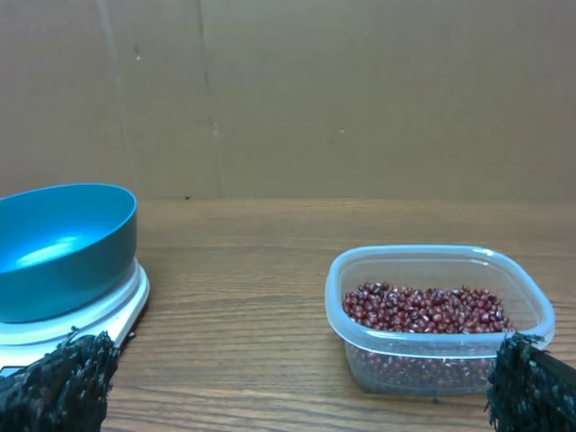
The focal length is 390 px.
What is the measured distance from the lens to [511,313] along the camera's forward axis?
0.995ft

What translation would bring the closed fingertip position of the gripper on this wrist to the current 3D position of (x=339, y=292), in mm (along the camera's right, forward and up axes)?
(34, 200, -24)

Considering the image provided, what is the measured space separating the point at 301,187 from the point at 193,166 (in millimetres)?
176

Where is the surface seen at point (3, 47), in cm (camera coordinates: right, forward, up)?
(-41.3, 58.1, 24.5)

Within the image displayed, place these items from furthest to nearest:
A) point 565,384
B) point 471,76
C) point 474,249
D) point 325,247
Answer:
1. point 471,76
2. point 325,247
3. point 474,249
4. point 565,384

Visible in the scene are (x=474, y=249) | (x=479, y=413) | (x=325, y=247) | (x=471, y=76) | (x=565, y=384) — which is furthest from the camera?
(x=471, y=76)

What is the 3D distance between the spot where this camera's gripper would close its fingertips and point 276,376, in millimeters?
243

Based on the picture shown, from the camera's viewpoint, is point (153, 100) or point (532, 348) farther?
point (153, 100)

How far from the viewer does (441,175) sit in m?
0.59

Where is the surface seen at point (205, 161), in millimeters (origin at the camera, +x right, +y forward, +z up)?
(-130, 627, 87)

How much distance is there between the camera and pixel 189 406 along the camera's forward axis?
0.30 m

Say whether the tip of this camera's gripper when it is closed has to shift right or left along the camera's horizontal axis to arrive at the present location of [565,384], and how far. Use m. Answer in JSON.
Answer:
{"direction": "right", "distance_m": 0.046}

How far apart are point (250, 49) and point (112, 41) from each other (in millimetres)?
197

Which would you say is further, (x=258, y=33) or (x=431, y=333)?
(x=258, y=33)

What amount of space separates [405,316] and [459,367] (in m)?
0.06

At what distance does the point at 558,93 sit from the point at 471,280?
0.36 m

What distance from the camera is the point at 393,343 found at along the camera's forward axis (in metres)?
0.25

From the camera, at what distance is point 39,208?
0.42m

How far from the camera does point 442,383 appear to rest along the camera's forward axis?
269 millimetres

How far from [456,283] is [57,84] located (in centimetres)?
61.6

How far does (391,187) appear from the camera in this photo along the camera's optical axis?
612 millimetres

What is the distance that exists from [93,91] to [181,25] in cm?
17.4

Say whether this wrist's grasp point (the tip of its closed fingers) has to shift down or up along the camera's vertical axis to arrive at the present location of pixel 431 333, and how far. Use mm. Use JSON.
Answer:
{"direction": "down", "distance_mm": 54}

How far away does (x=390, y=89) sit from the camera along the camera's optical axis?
1.788 ft

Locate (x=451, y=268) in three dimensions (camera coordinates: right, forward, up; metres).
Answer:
(0.146, 0.340, -0.046)

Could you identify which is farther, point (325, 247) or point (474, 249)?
point (325, 247)

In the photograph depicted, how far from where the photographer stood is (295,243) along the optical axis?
509mm
